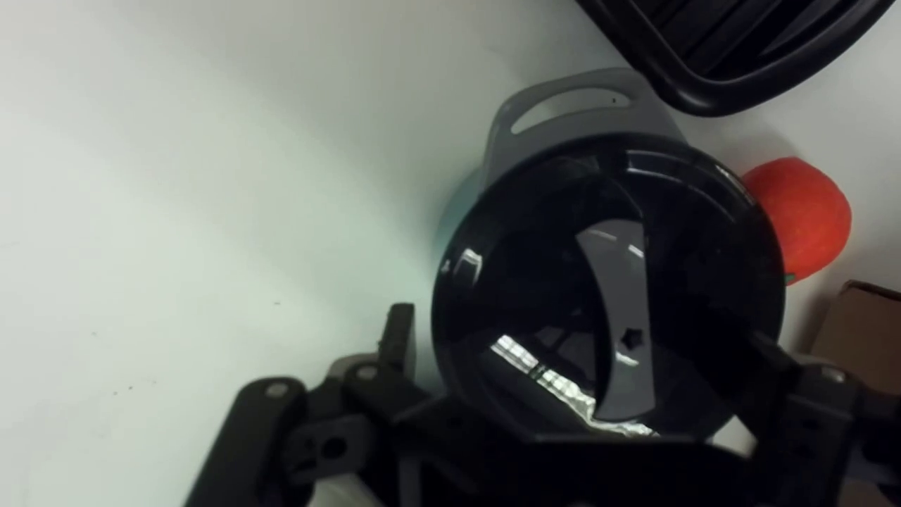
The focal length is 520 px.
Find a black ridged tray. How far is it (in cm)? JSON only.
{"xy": [694, 92], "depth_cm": 19.8}
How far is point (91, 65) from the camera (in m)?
0.207
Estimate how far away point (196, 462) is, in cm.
24.6
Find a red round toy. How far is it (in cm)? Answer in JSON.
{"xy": [798, 214], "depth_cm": 19.7}
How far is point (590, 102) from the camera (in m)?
0.154
